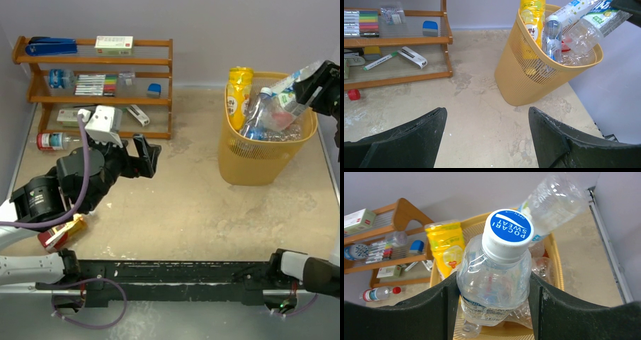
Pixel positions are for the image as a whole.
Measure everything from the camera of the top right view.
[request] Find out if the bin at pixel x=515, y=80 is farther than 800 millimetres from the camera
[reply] No
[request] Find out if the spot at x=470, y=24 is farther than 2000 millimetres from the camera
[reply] No
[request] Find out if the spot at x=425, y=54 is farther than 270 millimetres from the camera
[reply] Yes
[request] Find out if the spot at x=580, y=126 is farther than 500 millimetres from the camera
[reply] Yes
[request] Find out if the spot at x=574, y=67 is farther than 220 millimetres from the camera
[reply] Yes
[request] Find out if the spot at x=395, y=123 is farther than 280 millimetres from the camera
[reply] Yes
